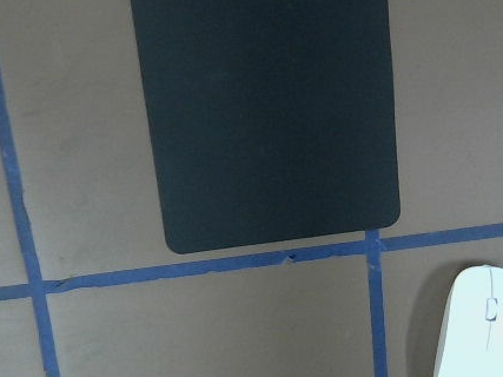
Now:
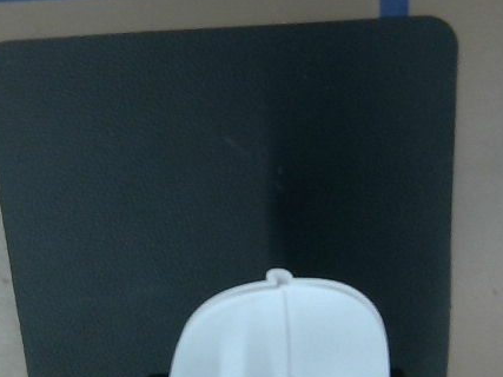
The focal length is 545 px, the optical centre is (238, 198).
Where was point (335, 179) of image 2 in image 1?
[319, 1]
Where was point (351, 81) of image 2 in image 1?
out of view
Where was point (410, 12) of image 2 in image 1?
out of view
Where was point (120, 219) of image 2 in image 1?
[200, 32]
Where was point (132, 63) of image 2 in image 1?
out of view
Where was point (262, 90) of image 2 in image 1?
out of view
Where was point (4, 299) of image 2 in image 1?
[134, 86]
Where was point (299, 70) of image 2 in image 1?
out of view
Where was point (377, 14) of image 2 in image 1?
out of view
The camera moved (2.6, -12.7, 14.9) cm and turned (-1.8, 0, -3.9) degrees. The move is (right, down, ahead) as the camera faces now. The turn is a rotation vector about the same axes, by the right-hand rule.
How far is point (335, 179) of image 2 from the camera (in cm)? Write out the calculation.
In image 1: (319, 1)
Lens distortion: small
Without the rotation = (319, 1) rotated by (1.8, 0, 3.9) degrees = (334, -13)
Disparity in y = -13 - 179 = -192 px
Pixels from centre = -13 - 198 = -211 px
Depth = (focal length * move down - pixels from centre * move ahead) / disparity = (545 * (-12.7) - (-211) * 14.9) / (-192) = (-6921.5 - (-3143.9)) / (-192) = -3777.6 / (-192) = 19.7 cm
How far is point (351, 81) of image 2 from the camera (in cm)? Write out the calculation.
In image 1: out of view, so can't triangulate
Depth by eye: about 19.0 cm
